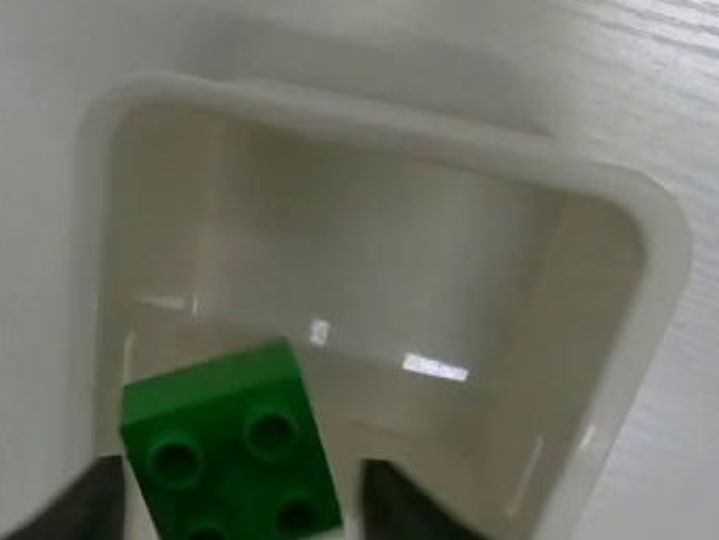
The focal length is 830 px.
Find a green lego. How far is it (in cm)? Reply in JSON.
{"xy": [222, 439], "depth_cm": 13.6}
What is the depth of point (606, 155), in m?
0.176
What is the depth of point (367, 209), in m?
0.191
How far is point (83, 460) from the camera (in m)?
0.246
